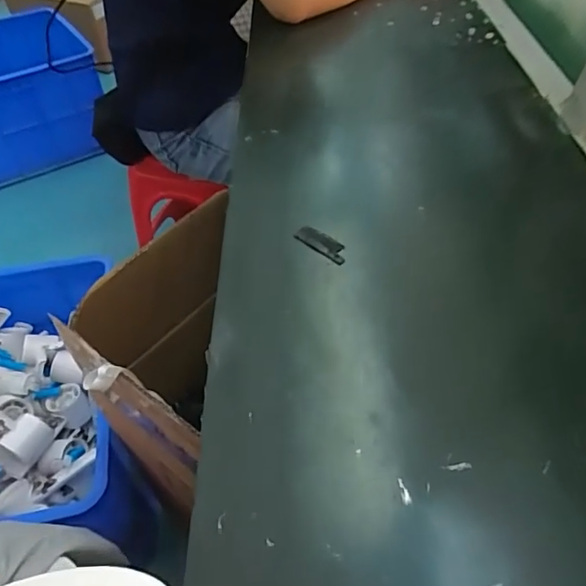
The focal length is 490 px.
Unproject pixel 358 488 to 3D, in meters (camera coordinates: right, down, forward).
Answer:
(0.033, 0.098, 0.246)

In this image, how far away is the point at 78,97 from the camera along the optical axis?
1.591 metres

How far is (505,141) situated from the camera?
44.5cm

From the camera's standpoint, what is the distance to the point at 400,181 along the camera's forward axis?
1.433 feet

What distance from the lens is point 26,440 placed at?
0.742m

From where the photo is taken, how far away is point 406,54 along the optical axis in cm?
56.0

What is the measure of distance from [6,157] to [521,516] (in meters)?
1.827

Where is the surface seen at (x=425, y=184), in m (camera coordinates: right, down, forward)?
(0.115, -0.094, 0.427)

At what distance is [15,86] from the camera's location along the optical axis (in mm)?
1505

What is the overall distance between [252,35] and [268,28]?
0.89 inches

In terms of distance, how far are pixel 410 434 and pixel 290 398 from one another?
6.9 cm

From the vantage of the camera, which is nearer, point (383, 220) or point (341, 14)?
point (383, 220)

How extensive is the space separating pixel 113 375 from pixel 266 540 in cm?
28.1

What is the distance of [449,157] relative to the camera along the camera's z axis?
0.435 metres

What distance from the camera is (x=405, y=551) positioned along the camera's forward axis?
22.5 centimetres

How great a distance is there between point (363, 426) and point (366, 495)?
3.7cm

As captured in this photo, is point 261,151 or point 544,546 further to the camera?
point 261,151

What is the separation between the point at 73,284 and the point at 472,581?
0.937 m

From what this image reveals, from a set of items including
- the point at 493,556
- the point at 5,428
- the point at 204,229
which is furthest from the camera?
the point at 5,428

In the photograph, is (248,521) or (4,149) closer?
(248,521)

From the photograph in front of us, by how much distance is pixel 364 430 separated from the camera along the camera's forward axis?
266 mm

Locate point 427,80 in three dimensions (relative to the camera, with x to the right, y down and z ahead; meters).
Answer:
(0.146, -0.230, 0.533)

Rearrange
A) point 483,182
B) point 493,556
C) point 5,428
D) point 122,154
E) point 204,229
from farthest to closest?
point 122,154, point 5,428, point 204,229, point 483,182, point 493,556
